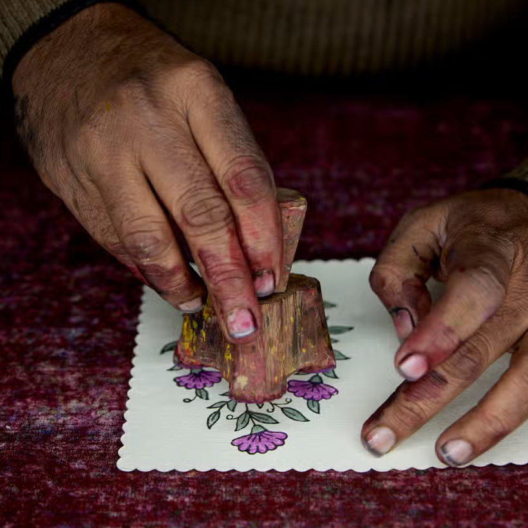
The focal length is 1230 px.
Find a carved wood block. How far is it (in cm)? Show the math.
Location: (277, 333)
Edges: (230, 395), (306, 202)
Size in the image = √((306 - 230)² + (395 - 202)²) = 207 px
Actual size ≈ 7.3 cm
Distance = focal length · actual size / size in the image = 1230 · 7.3 / 207 = 43.4 cm
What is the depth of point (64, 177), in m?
0.42
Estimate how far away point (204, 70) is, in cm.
40.3
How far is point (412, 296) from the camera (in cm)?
44.7
